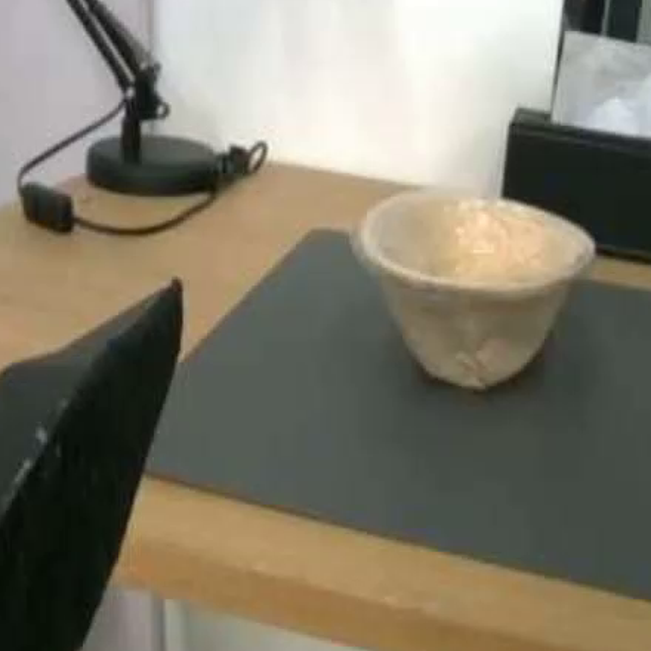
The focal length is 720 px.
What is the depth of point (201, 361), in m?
0.476
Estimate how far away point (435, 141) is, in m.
0.932
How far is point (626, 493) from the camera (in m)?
0.394
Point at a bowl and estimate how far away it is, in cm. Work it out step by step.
Pixel: (459, 292)
Endpoints: (364, 219), (550, 327)
Size in the image = sqrt((550 - 364)^2 + (327 - 219)^2) = 215 px
True size ≈ 13.4 cm
Distance = focal length * true size / size in the image = 720 * 13.4 / 215 = 44.9 cm
